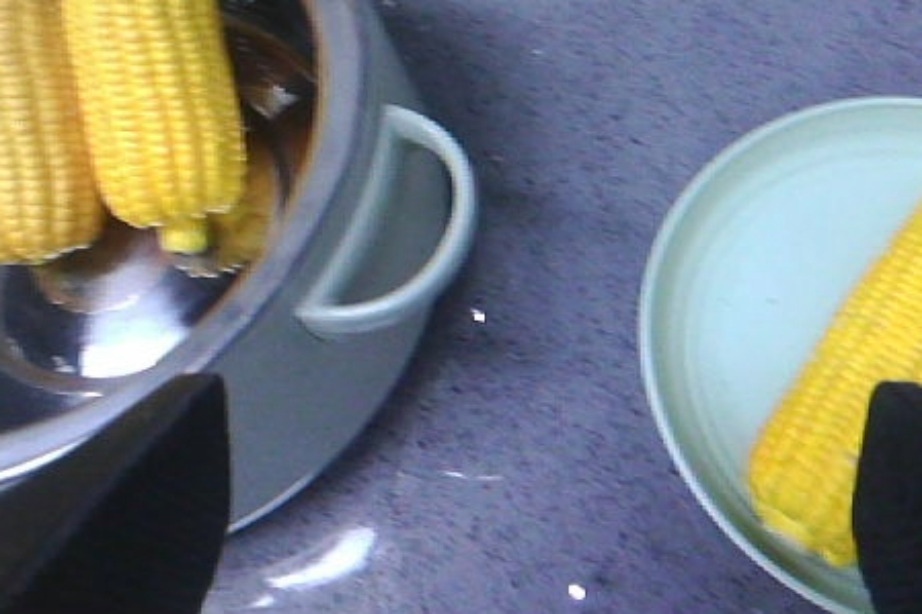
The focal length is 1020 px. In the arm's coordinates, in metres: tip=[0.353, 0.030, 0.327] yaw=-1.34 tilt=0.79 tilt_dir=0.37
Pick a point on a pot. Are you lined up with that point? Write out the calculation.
Pot: at (15, 358)
Spot straight below the gripper: (638, 587)
Offset right in the image ≈ -0.230 m
Offset up in the image ≈ 0.077 m
Image right, in the arm's axes = (cos(yaw), sin(yaw)) = (cos(-1.34), sin(-1.34)) = (0.229, -0.973)
Image up, in the arm's axes = (-sin(yaw), cos(yaw)) = (0.973, 0.229)
Move = offset right × image right + offset up × image up = -0.230 × (0.229, -0.973) + 0.077 × (0.973, 0.229) = (0.022, 0.241) m
Target = tip + move = (0.353, 0.030) + (0.022, 0.241) = (0.375, 0.271) m
Length of the move = √(0.022² + 0.241²) = 0.242 m
Lined up (within 0.02 m)? 0.242 ≥ 0.02, so no
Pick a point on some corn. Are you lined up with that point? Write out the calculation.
Corn: at (918, 321)
Spot straight below the gripper: (638, 587)
Offset right in the image ≈ 0.097 m
Offset up in the image ≈ 0.082 m
Image right, in the arm's axes = (cos(yaw), sin(yaw)) = (cos(-1.34), sin(-1.34)) = (0.229, -0.973)
Image up, in the arm's axes = (-sin(yaw), cos(yaw)) = (0.973, 0.229)
Move = offset right × image right + offset up × image up = 0.097 × (0.229, -0.973) + 0.082 × (0.973, 0.229) = (0.102, -0.076) m
Target = tip + move = (0.353, 0.030) + (0.102, -0.076) = (0.455, -0.046) m
Length of the move = √(0.102² + (-0.076)²) = 0.127 m
Lined up (within 0.02 m)? 0.127 ≥ 0.02, so no
